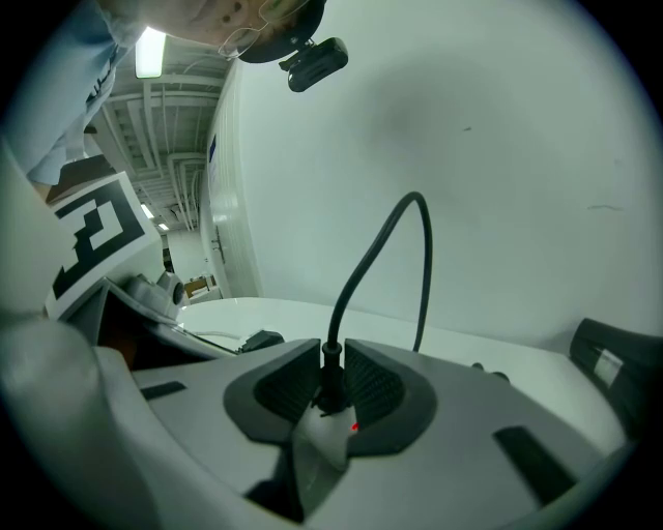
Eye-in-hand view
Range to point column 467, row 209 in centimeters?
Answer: The camera is 13.9 cm from point column 467, row 209.
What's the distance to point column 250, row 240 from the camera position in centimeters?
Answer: Roughly 48.2 cm.
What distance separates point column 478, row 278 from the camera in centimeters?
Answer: Its depth is about 14.9 cm.
